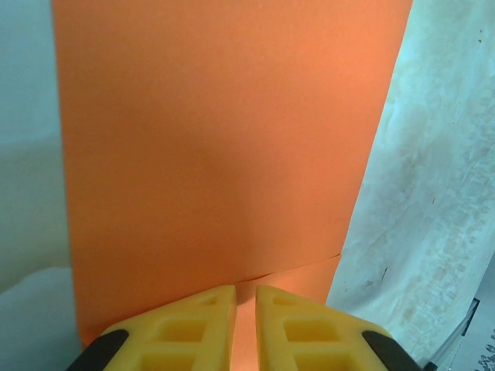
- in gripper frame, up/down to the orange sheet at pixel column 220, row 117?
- 0.056 metres up.
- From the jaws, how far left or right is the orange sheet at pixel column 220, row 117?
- 0.006 metres to the left.
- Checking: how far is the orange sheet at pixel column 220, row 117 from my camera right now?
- 0.069 metres.
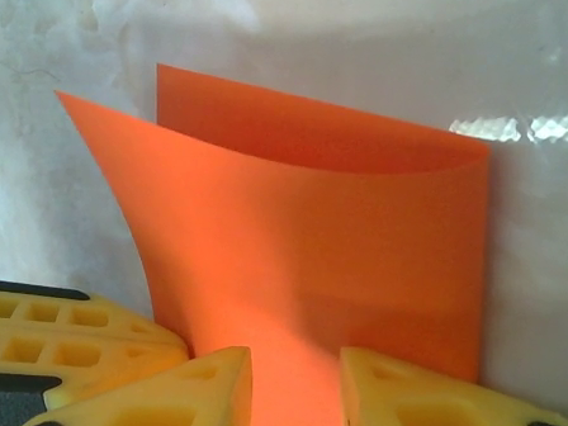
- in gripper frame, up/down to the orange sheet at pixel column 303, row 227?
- 0.024 metres up.
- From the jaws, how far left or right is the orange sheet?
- 0.001 metres to the right.
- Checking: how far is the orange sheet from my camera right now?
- 0.093 metres.
